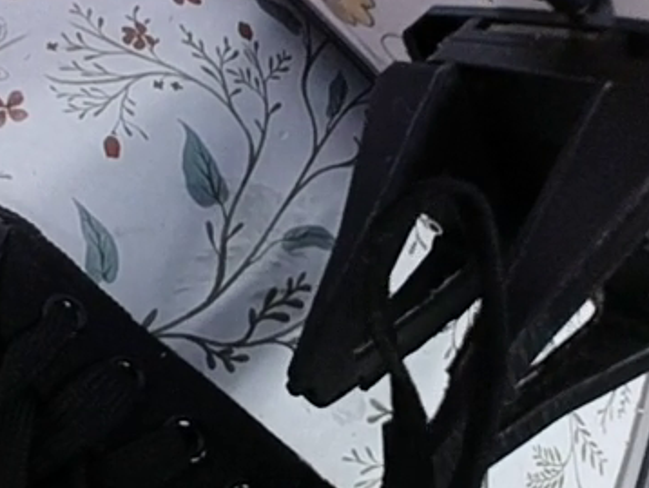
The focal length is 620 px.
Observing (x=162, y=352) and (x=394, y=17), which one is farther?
(x=394, y=17)

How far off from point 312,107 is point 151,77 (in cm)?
6.4

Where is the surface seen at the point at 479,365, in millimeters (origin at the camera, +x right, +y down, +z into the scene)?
(26, 20, 99)

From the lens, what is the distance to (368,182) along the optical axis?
0.442 feet

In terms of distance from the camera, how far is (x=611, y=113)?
10.2 cm

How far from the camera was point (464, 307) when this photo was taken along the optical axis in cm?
16.0

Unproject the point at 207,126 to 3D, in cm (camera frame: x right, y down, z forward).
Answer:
(-3.9, -4.0, 20.5)

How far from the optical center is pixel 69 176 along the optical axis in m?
0.170

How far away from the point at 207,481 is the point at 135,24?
16.6 cm

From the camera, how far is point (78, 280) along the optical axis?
11.6 cm

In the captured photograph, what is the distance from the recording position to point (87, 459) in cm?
9.9

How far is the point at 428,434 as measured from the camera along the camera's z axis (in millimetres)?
102

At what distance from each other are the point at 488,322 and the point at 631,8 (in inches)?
3.69

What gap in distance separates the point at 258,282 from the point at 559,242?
10.9 centimetres

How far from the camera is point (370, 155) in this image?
0.451 ft

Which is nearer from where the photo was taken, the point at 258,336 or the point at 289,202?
the point at 258,336

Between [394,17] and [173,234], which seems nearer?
[173,234]
